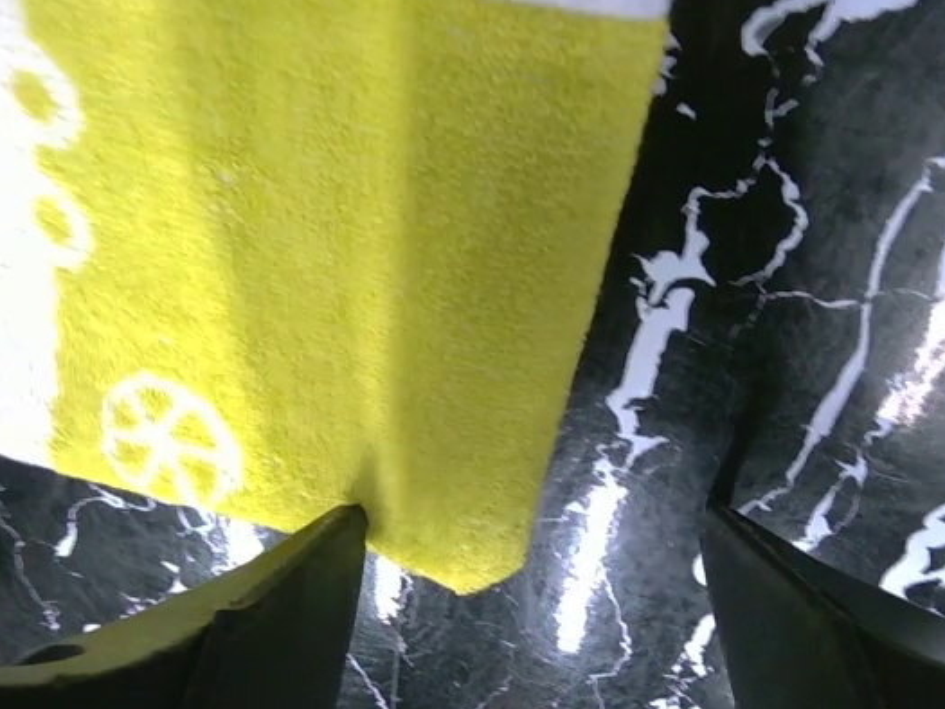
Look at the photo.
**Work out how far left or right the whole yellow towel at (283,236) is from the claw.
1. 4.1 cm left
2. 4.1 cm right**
1

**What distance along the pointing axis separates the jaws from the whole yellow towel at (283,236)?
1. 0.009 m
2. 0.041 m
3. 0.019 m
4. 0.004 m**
3

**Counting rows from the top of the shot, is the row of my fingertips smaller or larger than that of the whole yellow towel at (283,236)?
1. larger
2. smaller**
1

